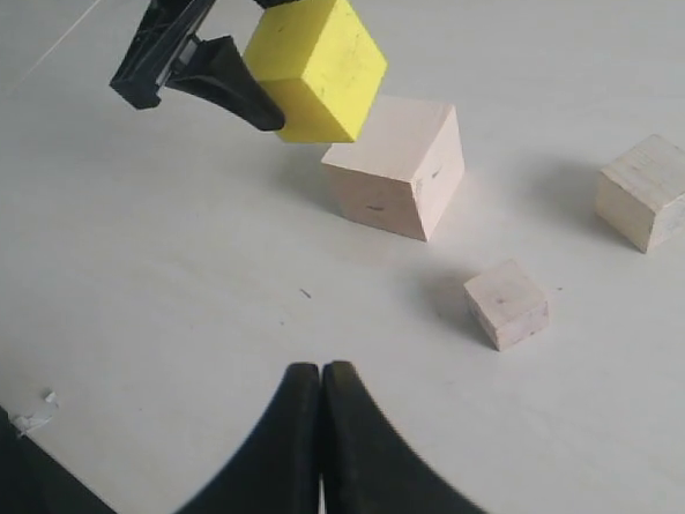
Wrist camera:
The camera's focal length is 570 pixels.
Q: If the gripper swept sideways toward the large cube at <393, 179>, which of its sides, left or right, would the gripper reach first, as seen from the camera?
A: left
Q: Would pushing the large cube at <393, 179> toward the small cube at <640, 199> send it rightward in this image?
A: yes
Q: In a pixel editor, which arrow, right or left, would you hold to drag a marker placed on the small cube at <640, 199> over to the yellow cube at <311, 54>?
A: left
